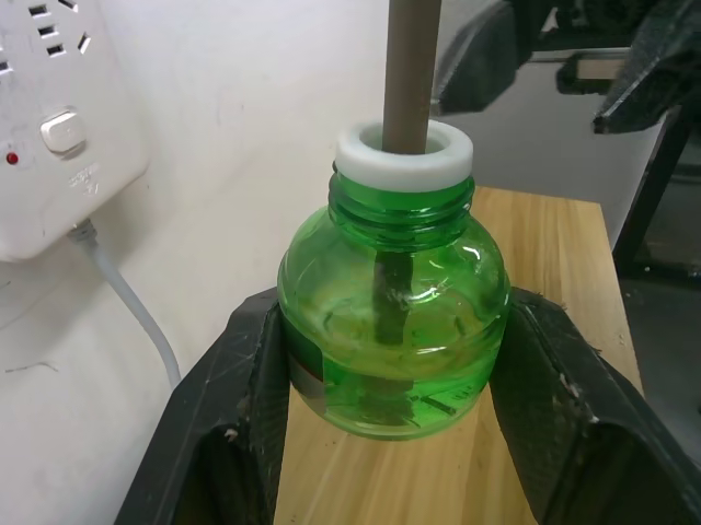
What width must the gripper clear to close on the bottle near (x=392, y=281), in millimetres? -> Just about 40 millimetres.
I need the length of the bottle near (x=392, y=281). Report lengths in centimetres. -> About 5.8 centimetres, I think.
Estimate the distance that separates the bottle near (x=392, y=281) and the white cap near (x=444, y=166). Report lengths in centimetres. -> It's about 2.0 centimetres.
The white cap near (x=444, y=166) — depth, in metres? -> 0.062 metres.
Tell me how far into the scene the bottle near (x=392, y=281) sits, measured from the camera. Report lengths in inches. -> Roughly 2.8 inches from the viewpoint.
